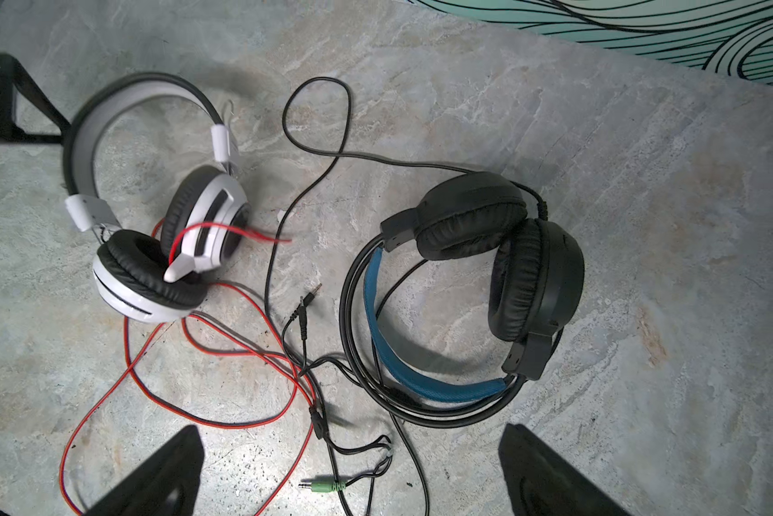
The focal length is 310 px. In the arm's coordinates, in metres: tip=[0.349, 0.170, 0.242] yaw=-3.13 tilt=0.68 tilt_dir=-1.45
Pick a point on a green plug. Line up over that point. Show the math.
Green plug: pixel (323, 485)
Spot straight below the gripper: (368, 369)
Error right in the image ≈ -0.047 m
Error up in the image ≈ -0.106 m
Image right, in the arm's axes = (cos(yaw), sin(yaw)) = (cos(-3.13), sin(-3.13)) = (-1.000, -0.012)
Image up, in the arm's axes = (-sin(yaw), cos(yaw)) = (0.012, -1.000)
Move = error right · image right + error up · image up = -0.047 · (-1.000, -0.012) + (-0.106) · (0.012, -1.000) = (0.046, 0.107) m
New position = tip + move = (0.349, 0.170) + (0.046, 0.107) = (0.395, 0.277) m
Distance to move = √(0.046² + 0.107²) = 0.116 m
Already lined up (within 0.02 m)? 0.116 ≥ 0.02, so no
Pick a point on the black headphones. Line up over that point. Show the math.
Black headphones: pixel (516, 263)
Spot straight below the gripper: (368, 369)
Error right in the image ≈ 0.122 m
Error up in the image ≈ 0.084 m
Image right, in the arm's axes = (cos(yaw), sin(yaw)) = (cos(-3.13), sin(-3.13)) = (-1.000, -0.012)
Image up, in the arm's axes = (-sin(yaw), cos(yaw)) = (0.012, -1.000)
Move = error right · image right + error up · image up = 0.122 · (-1.000, -0.012) + 0.084 · (0.012, -1.000) = (-0.121, -0.085) m
New position = tip + move = (0.349, 0.170) + (-0.121, -0.085) = (0.228, 0.085) m
Distance to move = √((-0.121)² + (-0.085)²) = 0.148 m
Already lined up (within 0.02 m)? 0.148 ≥ 0.02, so no
